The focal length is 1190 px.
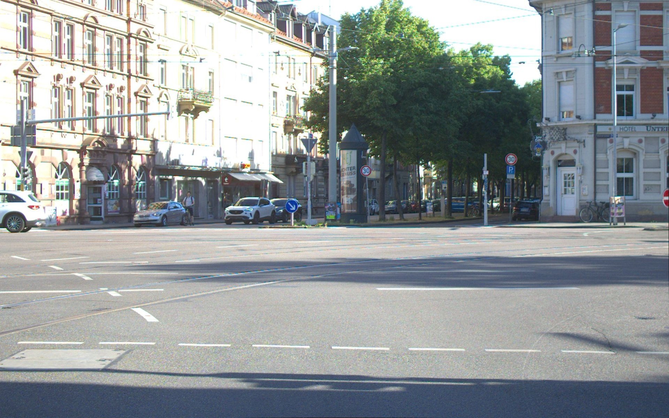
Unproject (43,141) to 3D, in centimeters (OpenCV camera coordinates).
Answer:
(-1416, -308, 5849)

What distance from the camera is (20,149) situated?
60.2m

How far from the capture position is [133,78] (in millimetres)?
72794

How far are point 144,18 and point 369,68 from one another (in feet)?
50.2

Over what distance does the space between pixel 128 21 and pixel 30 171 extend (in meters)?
14.4

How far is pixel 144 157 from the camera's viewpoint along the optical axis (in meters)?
73.6

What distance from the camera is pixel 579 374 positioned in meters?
9.65

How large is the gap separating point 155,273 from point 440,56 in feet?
170

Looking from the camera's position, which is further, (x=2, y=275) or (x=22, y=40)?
(x=22, y=40)

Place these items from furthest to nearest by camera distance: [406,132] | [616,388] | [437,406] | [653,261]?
[406,132] > [653,261] > [616,388] > [437,406]

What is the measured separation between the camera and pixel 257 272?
64.9 feet

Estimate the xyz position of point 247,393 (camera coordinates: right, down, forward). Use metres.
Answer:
(-0.61, 1.34, 8.57)

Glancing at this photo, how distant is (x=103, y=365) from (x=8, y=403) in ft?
5.23

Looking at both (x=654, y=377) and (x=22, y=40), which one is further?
(x=22, y=40)

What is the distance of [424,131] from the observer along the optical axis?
72.4 m

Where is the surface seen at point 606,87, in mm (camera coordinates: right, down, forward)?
(13206, -5595, 57493)

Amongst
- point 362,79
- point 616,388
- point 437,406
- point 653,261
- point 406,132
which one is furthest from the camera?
point 406,132

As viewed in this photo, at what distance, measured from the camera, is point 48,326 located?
1220 cm

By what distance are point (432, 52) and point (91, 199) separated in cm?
2153

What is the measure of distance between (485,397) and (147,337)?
389cm

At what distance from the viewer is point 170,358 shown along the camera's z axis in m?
10.1

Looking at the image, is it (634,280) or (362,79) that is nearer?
(634,280)

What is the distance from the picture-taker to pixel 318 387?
9006 millimetres
